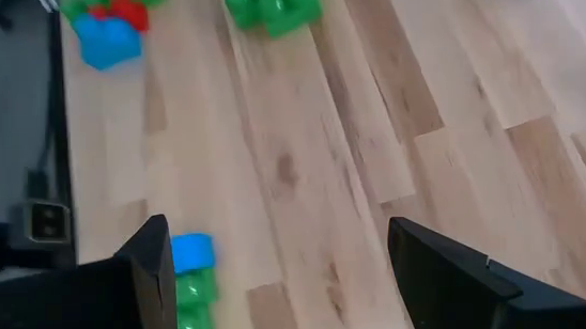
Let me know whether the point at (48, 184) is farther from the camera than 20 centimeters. yes
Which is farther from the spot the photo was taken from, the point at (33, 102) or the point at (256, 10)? the point at (33, 102)
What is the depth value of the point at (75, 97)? around 43.4 centimeters
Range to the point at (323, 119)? around 34.6 centimeters
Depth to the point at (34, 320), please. around 4.7 centimeters
